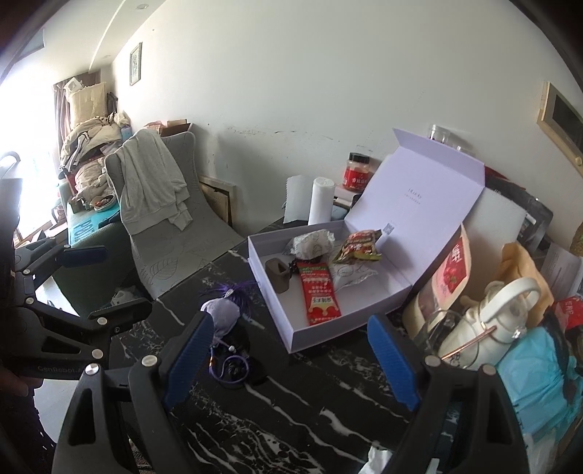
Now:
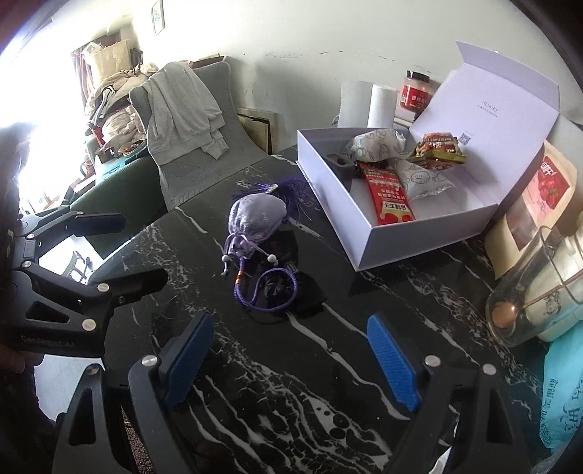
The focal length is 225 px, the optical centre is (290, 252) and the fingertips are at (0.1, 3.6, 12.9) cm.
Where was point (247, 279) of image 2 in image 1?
[216, 361]
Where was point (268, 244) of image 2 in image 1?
[228, 337]
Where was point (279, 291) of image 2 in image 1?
[237, 371]
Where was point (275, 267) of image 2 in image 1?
[234, 354]
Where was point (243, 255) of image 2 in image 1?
[212, 346]
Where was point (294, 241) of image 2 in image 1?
[246, 334]
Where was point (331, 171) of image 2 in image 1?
[270, 284]
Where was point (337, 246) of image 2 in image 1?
[276, 335]
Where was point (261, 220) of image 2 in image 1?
[223, 322]
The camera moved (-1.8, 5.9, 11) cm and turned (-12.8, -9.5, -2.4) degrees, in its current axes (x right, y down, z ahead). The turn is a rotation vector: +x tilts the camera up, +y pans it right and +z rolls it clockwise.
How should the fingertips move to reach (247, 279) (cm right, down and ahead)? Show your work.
Match in image 1: (216, 361)
Lens distortion: too large to triangulate
Estimated depth ≈ 21.5 cm
Right of the camera = (x − centre x) × depth / focal length = (247 − 290) × 21.5 / 225 = -4.1 cm
Down from the camera = (y − centre y) × depth / focal length = (279 − 252) × 21.5 / 225 = 2.6 cm
From the fingertips = (right, down, depth) − fingertips = (-4.1, 2.6, 21.5) − (0.1, 3.6, 12.9) = (-4.2, -1.0, 8.6) cm
Would the fingertips close on that exact spot? no
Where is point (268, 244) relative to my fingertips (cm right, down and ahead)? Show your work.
Match in image 1: (228, 337)
Lens distortion: too large to triangulate
Estimated depth ≈ 22.4 cm
Right of the camera = (x − centre x) × depth / focal length = (268 − 290) × 22.4 / 225 = -2.2 cm
Down from the camera = (y − centre y) × depth / focal length = (244 − 252) × 22.4 / 225 = -0.8 cm
From the fingertips = (right, down, depth) − fingertips = (-2.2, -0.8, 22.4) − (0.1, 3.6, 12.9) = (-2.3, -4.4, 9.5) cm
Would the fingertips close on that exact spot? no
